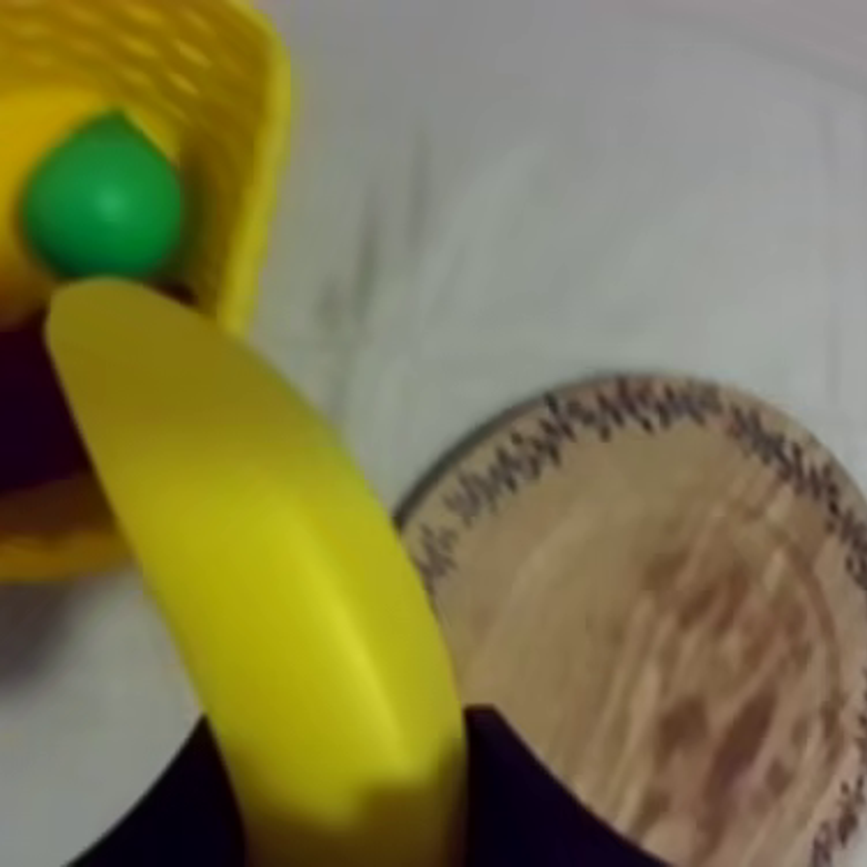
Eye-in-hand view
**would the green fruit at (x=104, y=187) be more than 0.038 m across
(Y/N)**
Y

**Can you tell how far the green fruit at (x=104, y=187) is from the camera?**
326 mm

